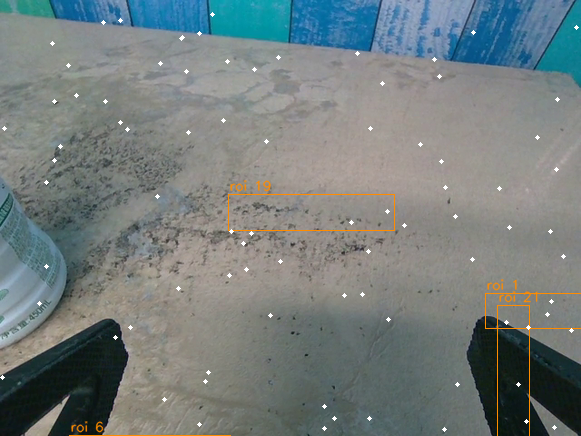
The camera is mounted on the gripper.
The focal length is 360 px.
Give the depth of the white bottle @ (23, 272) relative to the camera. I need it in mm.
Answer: Approximately 154 mm.
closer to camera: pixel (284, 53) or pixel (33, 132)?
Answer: The nearer one is pixel (33, 132).
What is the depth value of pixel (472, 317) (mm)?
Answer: Depth: 194 mm.
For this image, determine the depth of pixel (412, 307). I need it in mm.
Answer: About 196 mm from the camera.
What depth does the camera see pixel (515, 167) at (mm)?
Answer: It's roughly 281 mm from the lens.
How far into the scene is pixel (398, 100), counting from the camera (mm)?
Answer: The depth is 336 mm.
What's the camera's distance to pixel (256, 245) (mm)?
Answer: It's about 217 mm away.
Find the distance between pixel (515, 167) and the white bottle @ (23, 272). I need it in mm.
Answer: approx 328 mm
